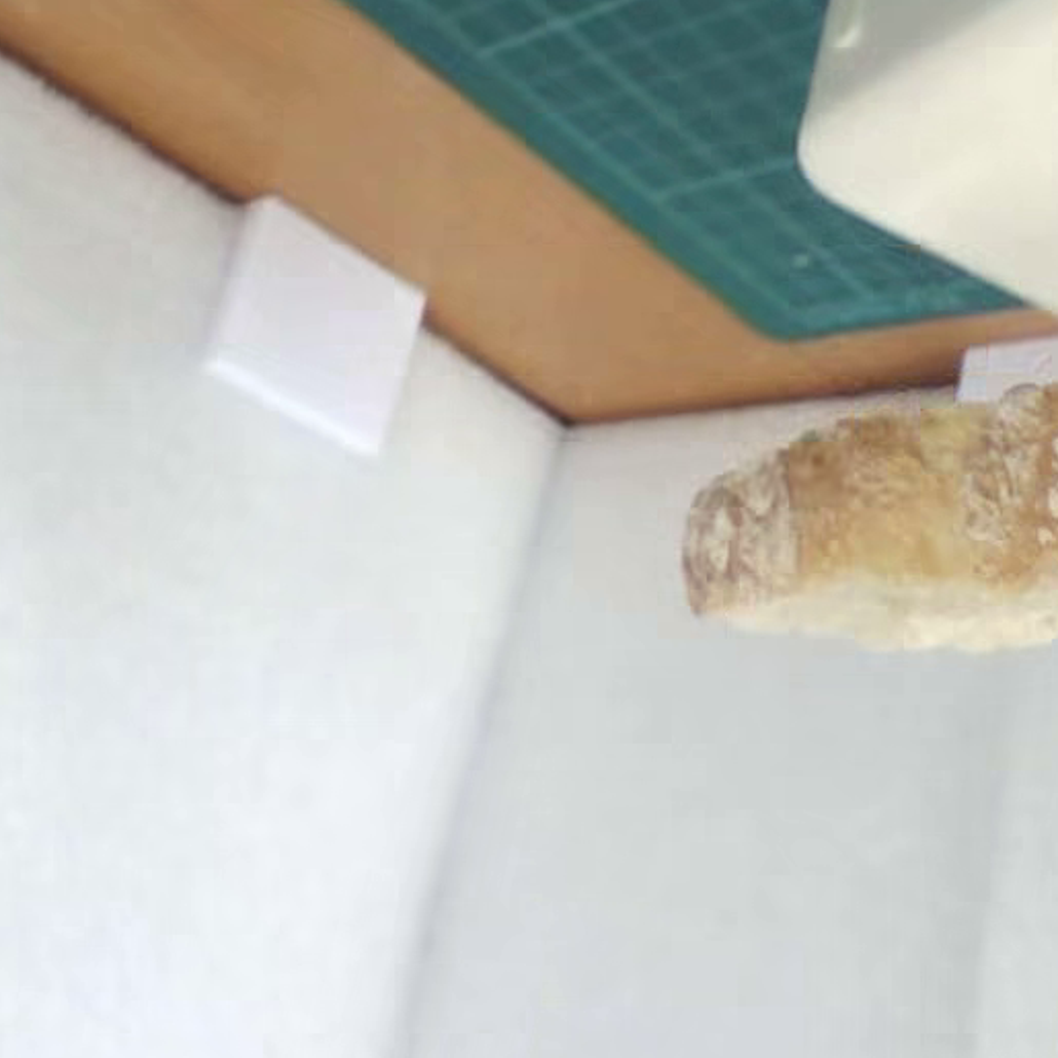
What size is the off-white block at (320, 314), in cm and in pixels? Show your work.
Actual size ≈ 6.9 cm
Edge pixels: (272, 408), (354, 251)
Apparent size = √((354 − 272)² + (408 − 251)²) = 177 px
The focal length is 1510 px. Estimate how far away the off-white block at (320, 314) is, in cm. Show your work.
Depth = focal length × actual size / apparent size = 1510 × 6.9 / 177 = 58.9 cm
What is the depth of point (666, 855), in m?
0.540
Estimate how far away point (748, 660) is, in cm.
54.7
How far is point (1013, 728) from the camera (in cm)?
46.5
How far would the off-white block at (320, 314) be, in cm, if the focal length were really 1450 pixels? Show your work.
Depth = focal length × actual size / apparent size = 1450 × 6.9 / 177 = 56.5 cm
